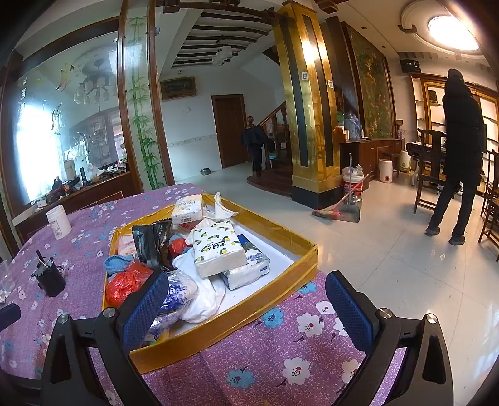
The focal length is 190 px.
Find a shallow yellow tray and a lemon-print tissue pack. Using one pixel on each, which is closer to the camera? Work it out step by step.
Shallow yellow tray: pixel (167, 351), depth ≈ 11.9 cm
Lemon-print tissue pack: pixel (219, 251), depth ≈ 19.8 cm
Compare the depths: 11.9 < 19.8
Closer: shallow yellow tray
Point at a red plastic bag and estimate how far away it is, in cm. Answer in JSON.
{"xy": [128, 281], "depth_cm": 17.4}
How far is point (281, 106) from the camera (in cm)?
307.8
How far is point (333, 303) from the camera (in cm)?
9.1
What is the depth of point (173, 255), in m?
0.250
